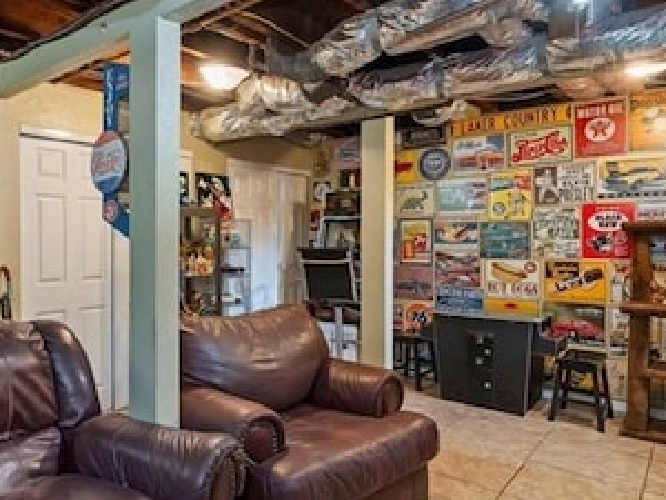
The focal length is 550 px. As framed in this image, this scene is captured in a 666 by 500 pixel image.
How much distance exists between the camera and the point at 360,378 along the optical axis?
2.97 m

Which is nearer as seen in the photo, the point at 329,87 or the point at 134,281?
the point at 134,281

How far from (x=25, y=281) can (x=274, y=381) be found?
1.99 metres

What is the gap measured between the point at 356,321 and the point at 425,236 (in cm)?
109

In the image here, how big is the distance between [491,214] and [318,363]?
2771 millimetres

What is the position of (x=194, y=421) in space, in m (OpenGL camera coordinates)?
(-0.61, -0.72, -2.31)

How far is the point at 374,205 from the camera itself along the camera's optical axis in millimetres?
4545

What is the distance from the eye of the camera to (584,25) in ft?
9.60

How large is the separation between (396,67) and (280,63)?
31.4 inches

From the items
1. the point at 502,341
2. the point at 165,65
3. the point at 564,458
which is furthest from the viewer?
the point at 502,341

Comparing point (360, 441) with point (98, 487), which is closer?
point (98, 487)

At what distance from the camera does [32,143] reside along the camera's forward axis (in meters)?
3.54

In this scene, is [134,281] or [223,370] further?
[223,370]

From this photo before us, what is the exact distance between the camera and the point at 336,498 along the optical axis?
2250 mm

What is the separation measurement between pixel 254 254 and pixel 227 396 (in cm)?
341

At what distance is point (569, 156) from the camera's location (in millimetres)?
4958

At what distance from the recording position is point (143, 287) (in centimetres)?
220

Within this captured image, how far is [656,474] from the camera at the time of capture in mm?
3703

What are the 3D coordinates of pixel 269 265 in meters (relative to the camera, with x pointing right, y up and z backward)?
(-0.76, -0.16, -6.06)

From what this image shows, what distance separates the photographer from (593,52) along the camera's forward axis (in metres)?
2.99

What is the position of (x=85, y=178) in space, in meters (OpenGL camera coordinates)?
(-1.92, 0.55, -3.94)

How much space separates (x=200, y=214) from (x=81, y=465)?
286 cm

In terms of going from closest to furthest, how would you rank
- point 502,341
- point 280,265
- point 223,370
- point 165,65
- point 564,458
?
point 165,65 < point 223,370 < point 564,458 < point 502,341 < point 280,265
